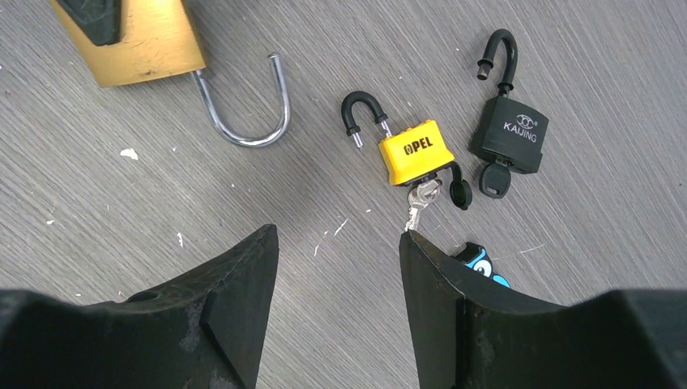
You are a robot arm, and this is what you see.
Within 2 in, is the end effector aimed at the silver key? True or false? false
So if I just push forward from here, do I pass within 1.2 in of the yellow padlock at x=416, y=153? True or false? false
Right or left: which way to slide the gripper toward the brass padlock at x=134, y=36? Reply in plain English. I'm going with left.
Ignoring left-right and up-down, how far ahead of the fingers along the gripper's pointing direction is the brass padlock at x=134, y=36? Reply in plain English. 4.2 in along the approach axis.
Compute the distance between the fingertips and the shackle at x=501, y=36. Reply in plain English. Looks like 9.0 in.
